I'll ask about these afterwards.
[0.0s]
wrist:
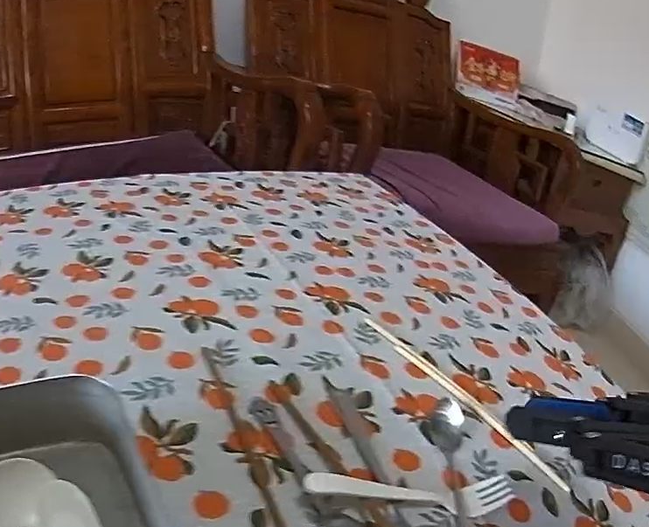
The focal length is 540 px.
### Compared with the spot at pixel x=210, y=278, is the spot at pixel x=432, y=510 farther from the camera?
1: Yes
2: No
2

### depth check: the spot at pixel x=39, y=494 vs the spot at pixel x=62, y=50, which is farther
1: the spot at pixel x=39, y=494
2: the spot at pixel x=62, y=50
2

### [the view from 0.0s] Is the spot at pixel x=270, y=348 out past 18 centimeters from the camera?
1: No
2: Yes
2

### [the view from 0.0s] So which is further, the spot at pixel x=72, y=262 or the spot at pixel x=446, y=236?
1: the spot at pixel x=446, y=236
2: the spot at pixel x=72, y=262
1

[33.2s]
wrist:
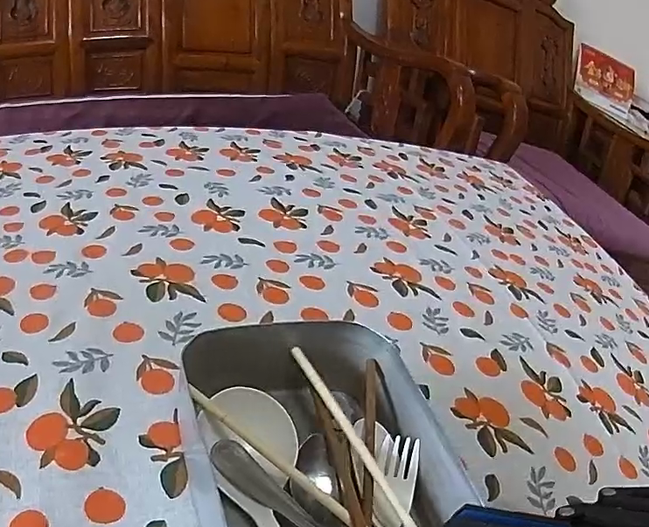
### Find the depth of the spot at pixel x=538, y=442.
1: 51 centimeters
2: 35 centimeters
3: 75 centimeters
2

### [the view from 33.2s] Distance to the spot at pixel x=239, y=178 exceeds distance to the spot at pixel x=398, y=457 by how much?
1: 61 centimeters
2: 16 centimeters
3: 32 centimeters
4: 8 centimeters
3

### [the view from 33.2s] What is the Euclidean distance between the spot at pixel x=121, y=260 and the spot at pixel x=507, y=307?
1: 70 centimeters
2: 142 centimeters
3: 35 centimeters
3

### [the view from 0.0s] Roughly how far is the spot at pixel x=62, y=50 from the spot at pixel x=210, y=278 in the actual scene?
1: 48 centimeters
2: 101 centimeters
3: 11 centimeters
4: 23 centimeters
2

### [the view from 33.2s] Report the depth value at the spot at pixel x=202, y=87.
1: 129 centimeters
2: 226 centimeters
1

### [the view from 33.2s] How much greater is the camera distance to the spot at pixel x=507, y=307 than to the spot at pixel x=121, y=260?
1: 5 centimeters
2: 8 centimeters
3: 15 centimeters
2

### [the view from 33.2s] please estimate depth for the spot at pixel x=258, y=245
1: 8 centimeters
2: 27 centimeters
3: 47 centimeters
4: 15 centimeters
3

